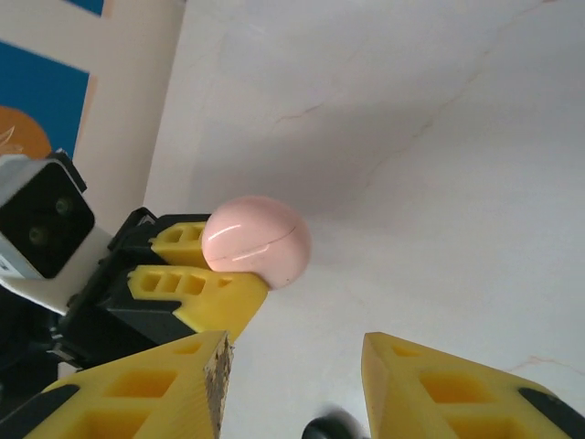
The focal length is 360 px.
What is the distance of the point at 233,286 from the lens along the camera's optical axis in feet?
0.514

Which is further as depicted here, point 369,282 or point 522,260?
point 369,282

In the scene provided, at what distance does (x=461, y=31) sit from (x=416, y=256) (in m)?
0.165

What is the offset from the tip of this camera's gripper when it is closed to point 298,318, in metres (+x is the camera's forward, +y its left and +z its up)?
(0.243, -0.007, -0.060)

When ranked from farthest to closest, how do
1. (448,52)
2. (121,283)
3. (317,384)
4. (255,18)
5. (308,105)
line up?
(255,18) > (308,105) > (317,384) > (448,52) > (121,283)

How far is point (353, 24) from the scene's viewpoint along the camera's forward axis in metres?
0.339

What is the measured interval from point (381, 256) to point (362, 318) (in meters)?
0.052

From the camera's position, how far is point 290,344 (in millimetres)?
340

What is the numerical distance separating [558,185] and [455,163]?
6.2 centimetres

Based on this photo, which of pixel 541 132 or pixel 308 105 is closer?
pixel 541 132

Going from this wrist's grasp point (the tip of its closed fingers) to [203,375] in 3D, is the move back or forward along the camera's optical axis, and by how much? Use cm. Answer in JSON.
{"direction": "back", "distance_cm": 2.4}

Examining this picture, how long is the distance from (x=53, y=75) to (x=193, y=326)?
0.707m

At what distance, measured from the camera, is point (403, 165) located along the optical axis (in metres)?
0.275

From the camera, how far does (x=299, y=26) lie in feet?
1.328

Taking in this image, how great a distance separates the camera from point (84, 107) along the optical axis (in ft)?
2.269

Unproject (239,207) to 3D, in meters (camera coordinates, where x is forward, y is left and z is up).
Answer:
(0.153, 0.022, 0.005)

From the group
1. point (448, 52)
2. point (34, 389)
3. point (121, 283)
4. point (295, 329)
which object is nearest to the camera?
point (121, 283)

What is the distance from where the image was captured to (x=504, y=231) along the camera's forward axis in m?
0.215

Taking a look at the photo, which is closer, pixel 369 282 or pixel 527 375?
pixel 527 375

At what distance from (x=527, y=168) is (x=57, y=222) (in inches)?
9.93

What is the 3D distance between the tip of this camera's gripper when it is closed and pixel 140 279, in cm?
10.5

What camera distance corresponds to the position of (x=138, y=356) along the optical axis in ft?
0.245

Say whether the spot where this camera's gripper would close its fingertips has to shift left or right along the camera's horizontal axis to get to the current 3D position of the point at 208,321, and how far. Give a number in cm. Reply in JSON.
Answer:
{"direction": "left", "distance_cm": 3.6}

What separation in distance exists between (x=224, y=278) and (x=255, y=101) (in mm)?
341

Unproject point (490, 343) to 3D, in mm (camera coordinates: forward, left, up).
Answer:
(211, -120, -75)

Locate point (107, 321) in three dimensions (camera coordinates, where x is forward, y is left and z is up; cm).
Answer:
(17.3, 8.9, -5.0)

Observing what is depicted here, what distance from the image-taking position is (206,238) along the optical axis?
0.158 m
